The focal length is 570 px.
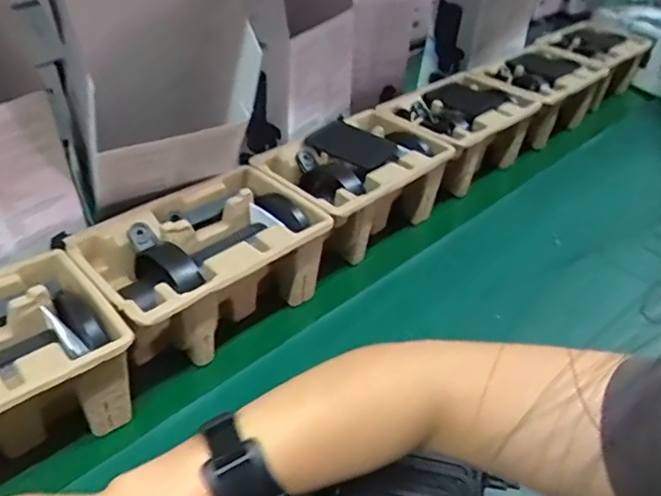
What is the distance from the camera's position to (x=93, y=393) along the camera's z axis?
0.462 metres

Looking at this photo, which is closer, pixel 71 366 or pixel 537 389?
pixel 537 389

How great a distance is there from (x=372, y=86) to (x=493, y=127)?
0.208m

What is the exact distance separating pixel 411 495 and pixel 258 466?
0.158 m

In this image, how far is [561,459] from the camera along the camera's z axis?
0.329 m

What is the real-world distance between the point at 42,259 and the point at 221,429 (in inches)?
10.49

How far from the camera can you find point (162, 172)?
57.3cm

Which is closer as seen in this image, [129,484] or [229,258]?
[129,484]

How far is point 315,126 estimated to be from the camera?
76.6cm

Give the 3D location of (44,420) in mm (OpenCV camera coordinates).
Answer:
(-239, 144, 478)

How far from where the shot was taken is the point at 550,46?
105.1 centimetres

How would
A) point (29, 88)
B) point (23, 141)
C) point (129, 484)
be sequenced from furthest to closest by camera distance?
1. point (29, 88)
2. point (23, 141)
3. point (129, 484)

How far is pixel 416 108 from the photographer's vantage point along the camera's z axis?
81.3 centimetres

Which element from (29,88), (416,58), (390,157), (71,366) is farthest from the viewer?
(416,58)

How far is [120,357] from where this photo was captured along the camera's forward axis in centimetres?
46.0

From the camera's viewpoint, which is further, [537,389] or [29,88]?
[29,88]

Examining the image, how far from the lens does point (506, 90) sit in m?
0.878

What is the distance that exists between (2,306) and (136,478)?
0.810 ft

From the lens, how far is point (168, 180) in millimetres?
596

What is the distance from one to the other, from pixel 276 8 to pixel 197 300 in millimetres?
347

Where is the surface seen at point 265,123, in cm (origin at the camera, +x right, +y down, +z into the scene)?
(-8.3, -15.9, 73.1)

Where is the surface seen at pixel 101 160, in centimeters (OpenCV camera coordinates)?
(-20.6, -7.9, 51.4)

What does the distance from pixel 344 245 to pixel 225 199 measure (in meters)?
0.152
